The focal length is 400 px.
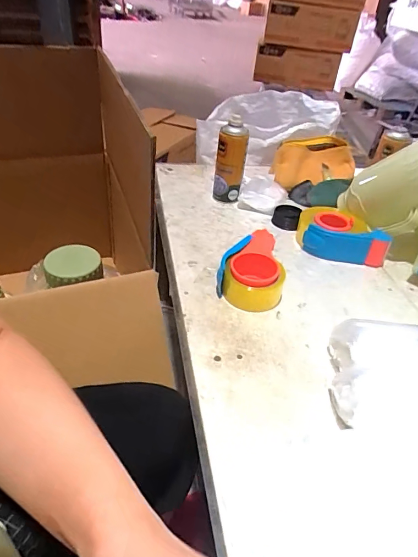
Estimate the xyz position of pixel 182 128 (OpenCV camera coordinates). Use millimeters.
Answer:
(-151, -847, 2237)

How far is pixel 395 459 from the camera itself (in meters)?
0.438

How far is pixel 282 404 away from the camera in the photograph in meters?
0.492

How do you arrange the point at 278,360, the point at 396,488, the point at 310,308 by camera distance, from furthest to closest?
the point at 310,308, the point at 278,360, the point at 396,488

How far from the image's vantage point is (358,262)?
0.758 metres

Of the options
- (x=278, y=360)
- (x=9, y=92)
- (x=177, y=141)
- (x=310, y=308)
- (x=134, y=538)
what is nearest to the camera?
(x=134, y=538)

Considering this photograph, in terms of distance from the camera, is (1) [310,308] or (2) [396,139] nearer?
(1) [310,308]

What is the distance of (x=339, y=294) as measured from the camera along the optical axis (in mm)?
687

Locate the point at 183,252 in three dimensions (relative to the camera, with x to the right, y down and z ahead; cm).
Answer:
(-4.9, -5.0, 75.7)

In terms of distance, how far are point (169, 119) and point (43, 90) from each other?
1.463 m

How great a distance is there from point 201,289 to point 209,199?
355 mm

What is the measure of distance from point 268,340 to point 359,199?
0.409 m

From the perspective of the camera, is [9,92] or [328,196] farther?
[9,92]

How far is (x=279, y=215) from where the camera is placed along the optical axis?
0.861 meters

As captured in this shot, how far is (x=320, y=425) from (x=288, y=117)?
3.417 feet

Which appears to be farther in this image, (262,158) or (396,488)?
(262,158)

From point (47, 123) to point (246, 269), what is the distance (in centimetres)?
75.1

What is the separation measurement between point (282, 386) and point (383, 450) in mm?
135

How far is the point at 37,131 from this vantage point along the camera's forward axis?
107.7 cm

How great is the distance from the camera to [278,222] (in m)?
0.858

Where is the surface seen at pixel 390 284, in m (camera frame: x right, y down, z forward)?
(0.330, 0.012, 0.721)

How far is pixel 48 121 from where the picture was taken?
1048 millimetres

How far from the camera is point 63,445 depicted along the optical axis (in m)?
0.271
